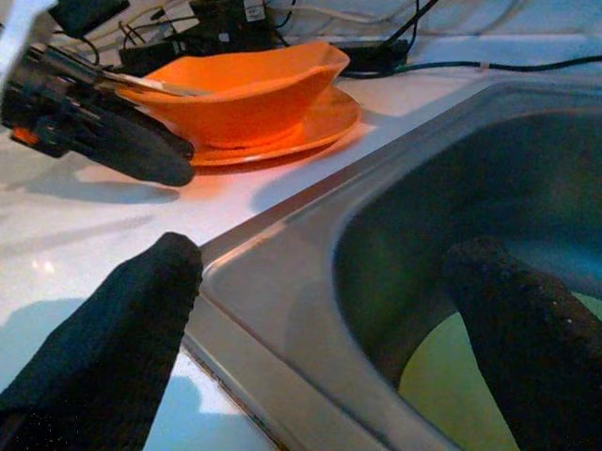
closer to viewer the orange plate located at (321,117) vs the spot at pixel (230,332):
spot at pixel (230,332)
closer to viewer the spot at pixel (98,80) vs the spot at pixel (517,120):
spot at pixel (98,80)
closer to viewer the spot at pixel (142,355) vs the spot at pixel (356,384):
spot at pixel (142,355)
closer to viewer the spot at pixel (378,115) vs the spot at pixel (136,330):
spot at pixel (136,330)
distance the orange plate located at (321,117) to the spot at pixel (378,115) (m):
0.064
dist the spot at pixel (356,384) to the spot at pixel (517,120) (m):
0.307
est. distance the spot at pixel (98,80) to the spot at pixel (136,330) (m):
0.220
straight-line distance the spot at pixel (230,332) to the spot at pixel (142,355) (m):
0.091
